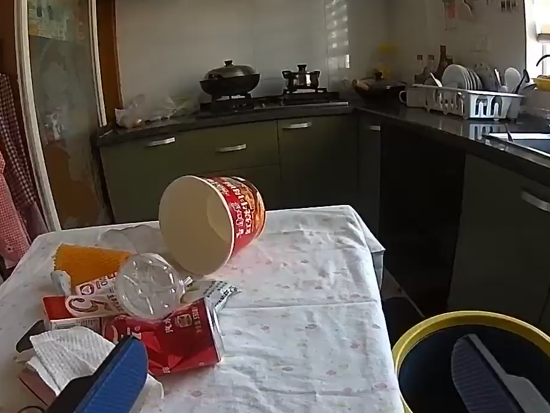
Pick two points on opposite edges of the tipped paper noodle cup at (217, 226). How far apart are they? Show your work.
Real span ≈ 15.0 cm
Edge pixels: (160, 226), (264, 226)
Span in pixels = 264 − 160 = 104 px
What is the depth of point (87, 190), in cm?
142.9
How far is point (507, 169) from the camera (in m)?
0.773
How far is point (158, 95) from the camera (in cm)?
183.1
